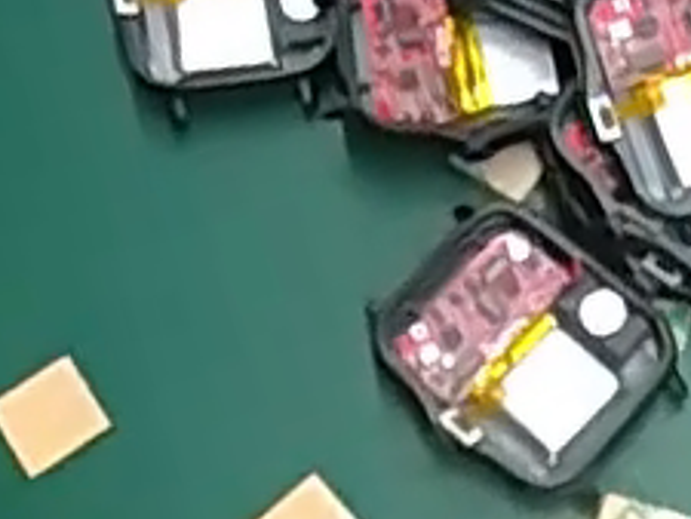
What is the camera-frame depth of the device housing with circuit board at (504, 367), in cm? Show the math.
Opposite edges: (428, 256), (622, 440)
Physical span across the line of sight ≈ 4.4 cm
Span in the image = √((622 − 428)² + (440 − 256)²) = 267 px
Focal length ≈ 1770 px
Distance from the camera = focal length × physical span ÷ span in the image = 1770 × 4.4 ÷ 267 = 29.2 cm
